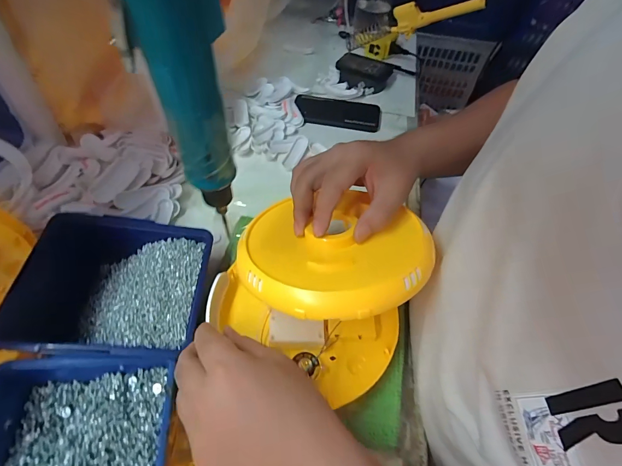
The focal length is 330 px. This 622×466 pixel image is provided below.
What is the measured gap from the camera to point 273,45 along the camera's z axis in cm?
73.9

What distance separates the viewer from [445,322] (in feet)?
0.936

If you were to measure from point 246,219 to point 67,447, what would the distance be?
285 mm

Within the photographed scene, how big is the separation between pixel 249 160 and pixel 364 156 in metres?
0.273

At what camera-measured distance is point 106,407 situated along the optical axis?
0.928ft

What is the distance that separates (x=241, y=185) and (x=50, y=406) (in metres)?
0.329

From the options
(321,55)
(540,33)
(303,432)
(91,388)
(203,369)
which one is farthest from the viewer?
(540,33)

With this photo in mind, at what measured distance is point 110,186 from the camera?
17.11 inches

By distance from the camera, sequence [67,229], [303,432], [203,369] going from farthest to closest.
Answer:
1. [67,229]
2. [203,369]
3. [303,432]

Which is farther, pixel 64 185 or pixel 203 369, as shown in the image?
pixel 64 185

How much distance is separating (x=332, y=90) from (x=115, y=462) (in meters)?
0.635

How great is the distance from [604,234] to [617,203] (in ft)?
0.057

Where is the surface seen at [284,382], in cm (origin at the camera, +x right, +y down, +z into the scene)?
(-1.8, 10.3, 22.9)

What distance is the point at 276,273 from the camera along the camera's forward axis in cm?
27.2

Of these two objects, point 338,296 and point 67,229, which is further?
point 67,229

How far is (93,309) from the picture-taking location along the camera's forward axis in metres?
0.362

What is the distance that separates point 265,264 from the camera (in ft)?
0.924

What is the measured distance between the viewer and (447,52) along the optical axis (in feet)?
4.903

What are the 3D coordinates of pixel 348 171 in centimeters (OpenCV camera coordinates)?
(3.2, -5.4, 28.7)

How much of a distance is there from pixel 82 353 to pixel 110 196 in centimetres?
21.8

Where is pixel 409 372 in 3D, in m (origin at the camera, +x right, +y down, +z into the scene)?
(0.102, 0.146, 0.345)

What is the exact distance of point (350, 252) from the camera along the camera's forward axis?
0.952 feet

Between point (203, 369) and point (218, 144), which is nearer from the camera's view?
point (218, 144)
